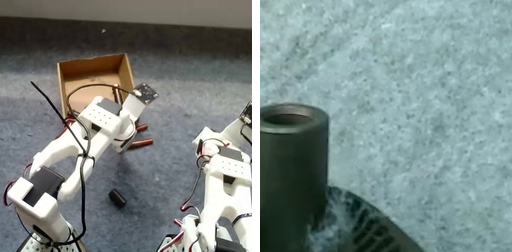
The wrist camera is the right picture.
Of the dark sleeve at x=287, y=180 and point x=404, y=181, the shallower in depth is the dark sleeve at x=287, y=180.
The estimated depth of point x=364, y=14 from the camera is 160 mm.
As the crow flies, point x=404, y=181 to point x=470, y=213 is 22 mm.
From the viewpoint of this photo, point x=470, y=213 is 155 mm away.
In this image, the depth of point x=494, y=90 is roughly 155 mm.
